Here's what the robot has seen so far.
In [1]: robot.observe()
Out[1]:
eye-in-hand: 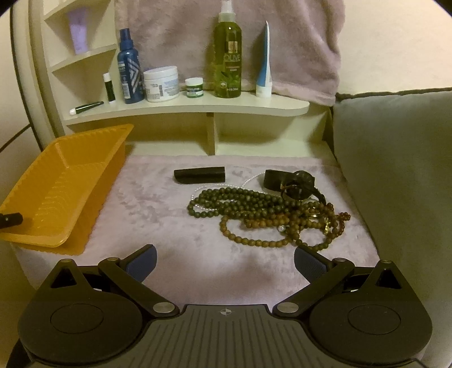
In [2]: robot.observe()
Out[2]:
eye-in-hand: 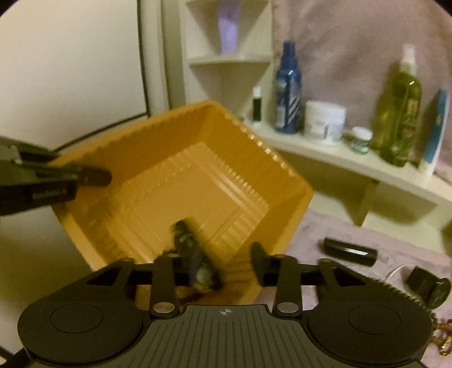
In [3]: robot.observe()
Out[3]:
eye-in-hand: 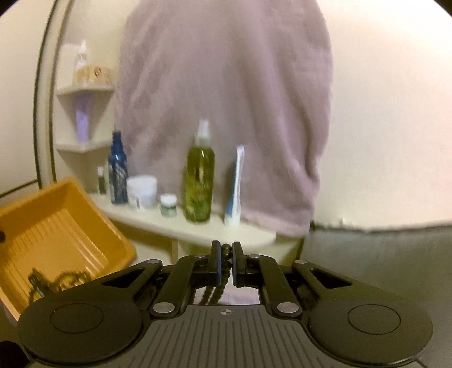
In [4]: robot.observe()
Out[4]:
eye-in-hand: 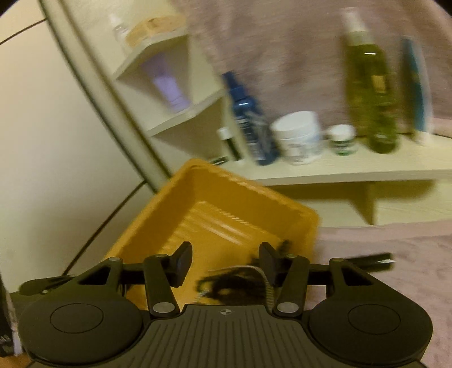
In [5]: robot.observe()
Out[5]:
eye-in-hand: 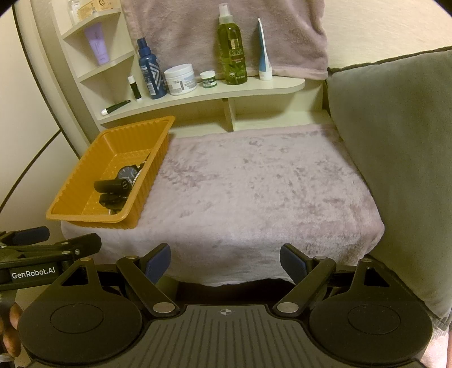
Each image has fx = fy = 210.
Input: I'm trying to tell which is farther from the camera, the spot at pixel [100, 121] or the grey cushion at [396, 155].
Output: It's the spot at pixel [100, 121].
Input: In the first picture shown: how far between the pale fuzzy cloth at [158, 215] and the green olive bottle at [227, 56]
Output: I get 26.1 centimeters.
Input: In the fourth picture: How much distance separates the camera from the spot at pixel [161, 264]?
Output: Roughly 8.9 centimeters.
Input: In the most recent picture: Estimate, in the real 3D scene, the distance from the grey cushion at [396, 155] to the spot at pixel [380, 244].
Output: My estimate is 14.0 centimeters.
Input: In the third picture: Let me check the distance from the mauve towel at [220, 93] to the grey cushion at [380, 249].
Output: Close to 33.0 centimeters.
